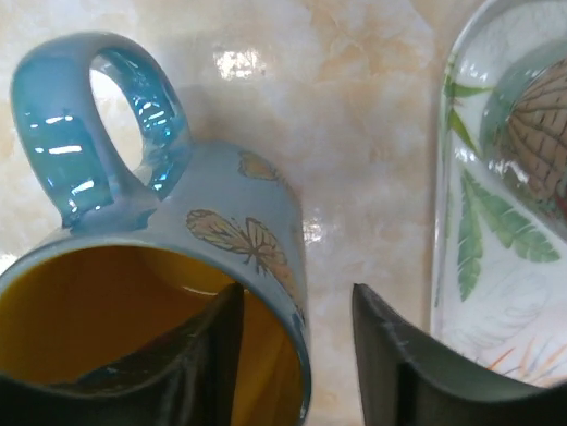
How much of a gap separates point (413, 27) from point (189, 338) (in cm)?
15.9

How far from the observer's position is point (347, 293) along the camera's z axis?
0.228 metres

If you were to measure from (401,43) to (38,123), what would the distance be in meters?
0.149

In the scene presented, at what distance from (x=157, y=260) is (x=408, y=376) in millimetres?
160

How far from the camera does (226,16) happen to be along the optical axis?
183 millimetres

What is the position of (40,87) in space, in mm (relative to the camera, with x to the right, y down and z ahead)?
(-50, -26, 92)

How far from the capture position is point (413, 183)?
0.676ft

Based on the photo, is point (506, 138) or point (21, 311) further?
point (506, 138)

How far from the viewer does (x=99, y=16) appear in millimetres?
185

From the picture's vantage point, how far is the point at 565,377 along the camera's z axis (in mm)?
239

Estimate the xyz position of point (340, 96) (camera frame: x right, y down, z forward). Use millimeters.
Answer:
(26, -52, 193)

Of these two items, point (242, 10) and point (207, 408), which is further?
point (242, 10)

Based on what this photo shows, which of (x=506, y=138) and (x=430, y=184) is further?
(x=430, y=184)

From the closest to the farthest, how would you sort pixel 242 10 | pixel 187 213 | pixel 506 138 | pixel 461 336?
pixel 187 213, pixel 506 138, pixel 242 10, pixel 461 336

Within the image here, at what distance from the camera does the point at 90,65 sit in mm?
105

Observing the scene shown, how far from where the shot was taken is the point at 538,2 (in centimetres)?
17.4

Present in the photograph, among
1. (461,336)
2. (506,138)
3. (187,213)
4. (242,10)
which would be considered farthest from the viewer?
(461,336)

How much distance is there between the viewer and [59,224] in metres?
0.217

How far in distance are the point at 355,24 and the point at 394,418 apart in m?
0.158

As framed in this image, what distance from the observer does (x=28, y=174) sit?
0.209m

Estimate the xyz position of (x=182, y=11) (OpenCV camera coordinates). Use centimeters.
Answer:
(-4.2, -8.4, 18.3)

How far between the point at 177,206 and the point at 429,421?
0.078m

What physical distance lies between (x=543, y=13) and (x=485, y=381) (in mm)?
174
